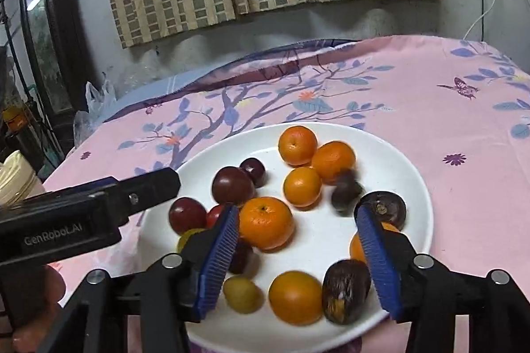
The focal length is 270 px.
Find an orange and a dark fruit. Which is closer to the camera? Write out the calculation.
Orange: pixel (265, 221), depth ≈ 20.1 cm
Dark fruit: pixel (345, 290), depth ≈ 13.2 cm
Depths: 13.2 < 20.1
Closer to the camera: dark fruit
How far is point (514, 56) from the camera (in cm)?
85.6
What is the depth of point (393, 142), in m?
0.31
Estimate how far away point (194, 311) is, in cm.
6.3
